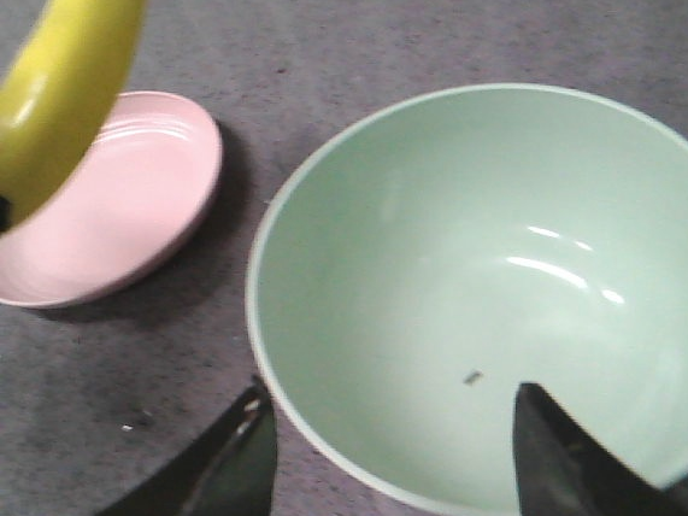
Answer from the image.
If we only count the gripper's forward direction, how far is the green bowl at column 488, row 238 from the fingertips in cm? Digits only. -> 20.8
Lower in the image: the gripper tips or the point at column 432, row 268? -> the gripper tips
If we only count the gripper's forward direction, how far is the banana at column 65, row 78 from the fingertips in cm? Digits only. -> 17.3
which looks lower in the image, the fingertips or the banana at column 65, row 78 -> the fingertips
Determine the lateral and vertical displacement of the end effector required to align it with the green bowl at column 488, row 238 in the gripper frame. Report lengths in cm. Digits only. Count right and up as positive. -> +5.6, -2.9
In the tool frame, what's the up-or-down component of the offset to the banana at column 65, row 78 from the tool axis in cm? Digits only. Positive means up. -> +5.6
